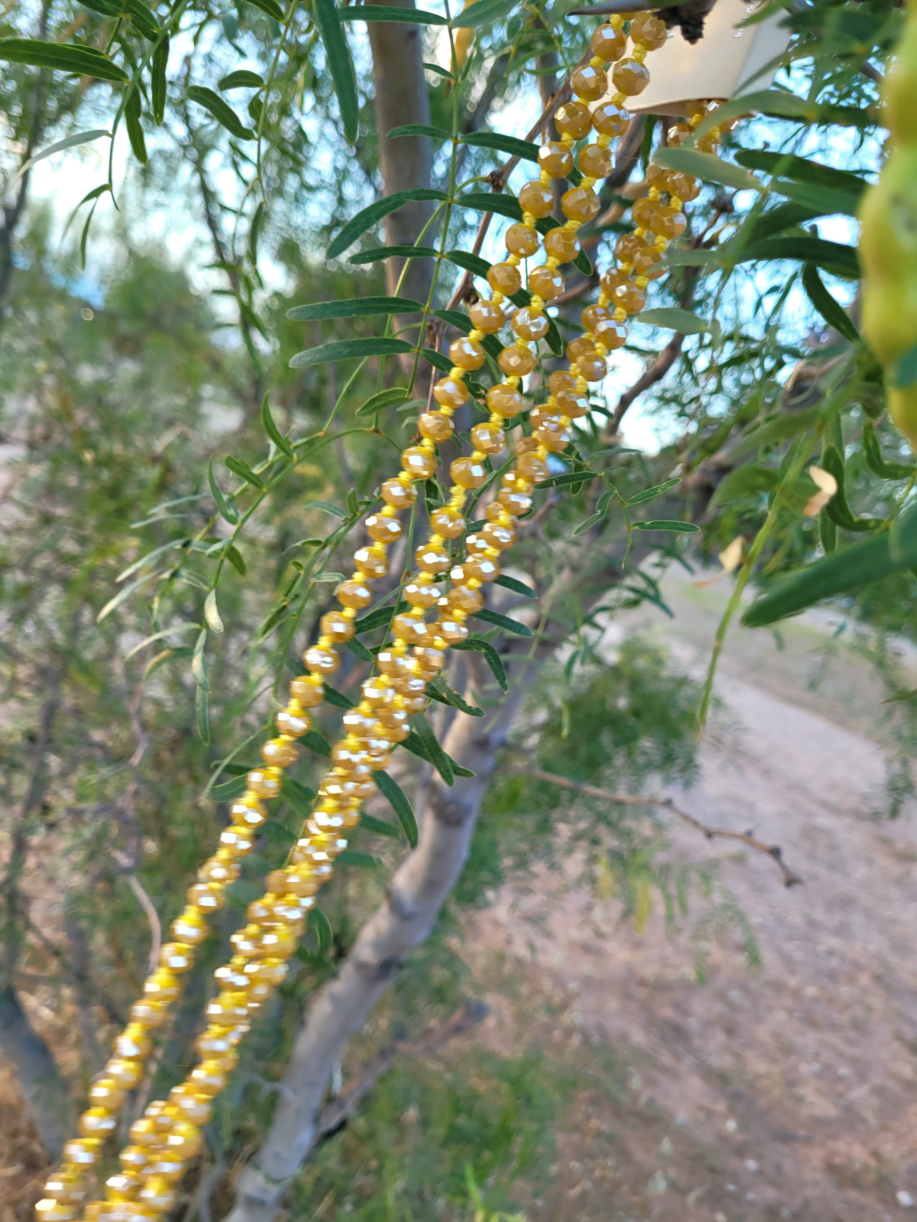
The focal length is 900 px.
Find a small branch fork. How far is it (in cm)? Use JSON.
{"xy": [676, 812], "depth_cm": 53.1}
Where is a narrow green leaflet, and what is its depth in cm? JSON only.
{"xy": [354, 308], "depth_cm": 24.1}
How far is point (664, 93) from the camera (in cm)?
23.9
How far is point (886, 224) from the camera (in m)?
0.124
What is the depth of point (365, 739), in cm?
23.2
